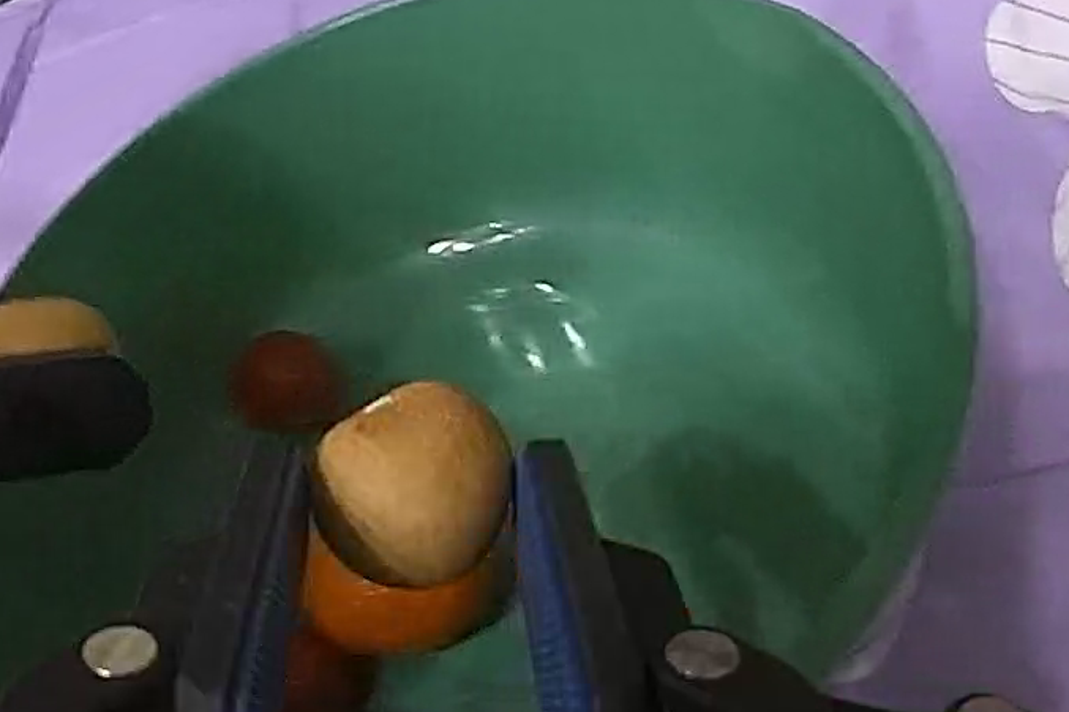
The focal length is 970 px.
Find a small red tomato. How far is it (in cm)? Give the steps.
Position in the image: (286, 387)
Edge pixels: (229, 381), (343, 381)
Size in the image = 343 - 229 = 114 px
True size ~ 2.9 cm
Distance from the camera = focal length * true size / size in the image = 970 * 2.9 / 114 = 24.7 cm
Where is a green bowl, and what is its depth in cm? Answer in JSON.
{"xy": [637, 209], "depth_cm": 24.1}
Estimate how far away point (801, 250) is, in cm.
20.2
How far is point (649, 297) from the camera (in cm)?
23.4
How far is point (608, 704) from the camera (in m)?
0.072
